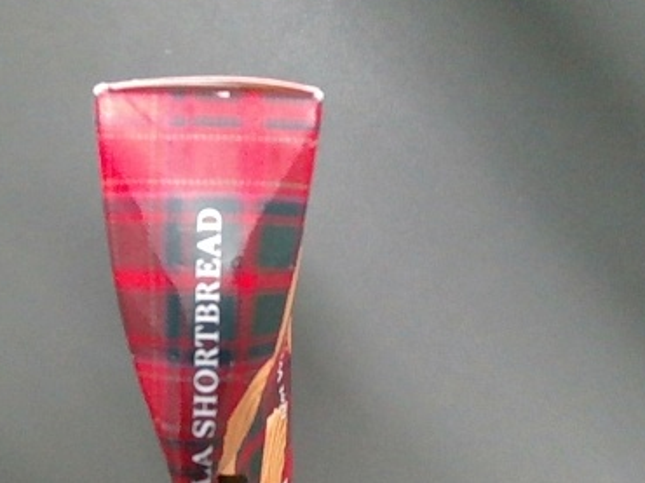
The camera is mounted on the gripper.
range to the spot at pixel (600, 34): 18.8 inches
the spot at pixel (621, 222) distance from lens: 19.4 inches
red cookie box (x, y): (210, 265)
